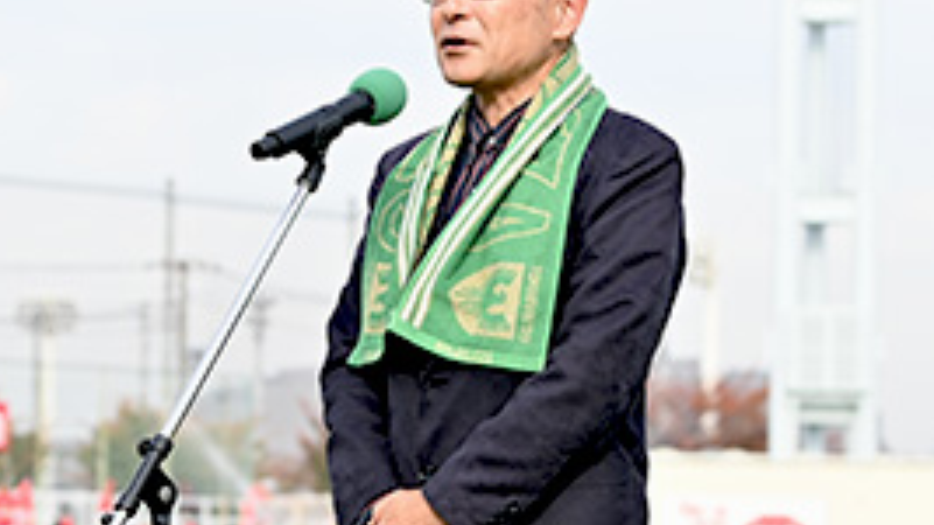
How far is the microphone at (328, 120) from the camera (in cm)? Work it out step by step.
Opposite edges: (255, 159), (397, 72)
Physical span across the line of sight ≈ 27.8 cm
Span in the image = √((397 − 255)² + (159 − 72)²) = 167 px
Focal length ≈ 2960 px
Distance = focal length × physical span / span in the image = 2960 × 27.8 / 167 = 492.7 cm
